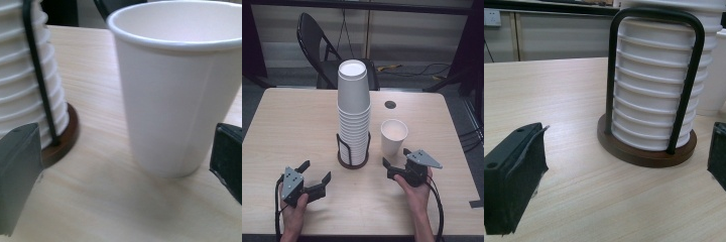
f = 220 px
Prompt: From the camera, how far is the single white paper cup at column 188, row 86, in meters?
Response: 0.112 m

Prompt: how far is it pixel column 214, row 105 to the single white paper cup at column 188, row 86
(Unit: meters)
Response: 0.023 m

Prompt: For this image, determine the depth of pixel column 214, row 105. (Unit: meters)
Response: 0.124 m

Prompt: Of pixel column 90, row 139 and pixel column 225, row 192, which is a longer way from the camera?
Response: Pixel column 90, row 139

Prompt: Q: distance between pixel column 134, row 105 and pixel column 201, row 143, in meters?
Response: 0.052 m

Prompt: distance from camera to pixel column 144, row 226, in meters?
Response: 0.141 m

Prompt: How far away from the viewer does pixel column 155, row 149 sit, in meters?
Response: 0.152 m

Prompt: Depth to pixel column 134, row 105, please. (Unit: meters)
Response: 0.138 m

